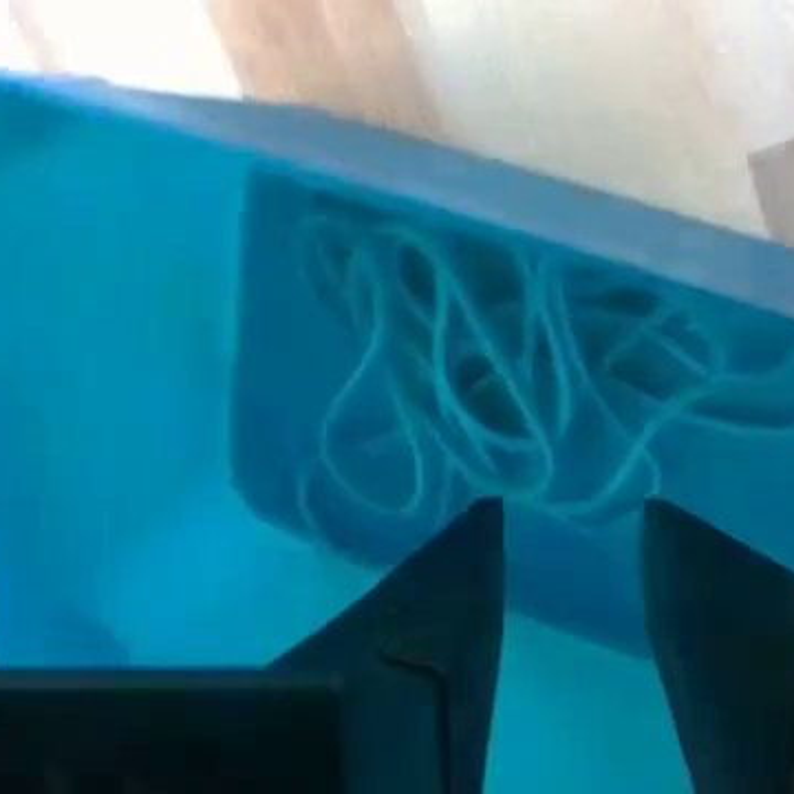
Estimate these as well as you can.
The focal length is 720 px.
- jaw tip to the teal bin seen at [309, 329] distance: 8.3 centimetres.
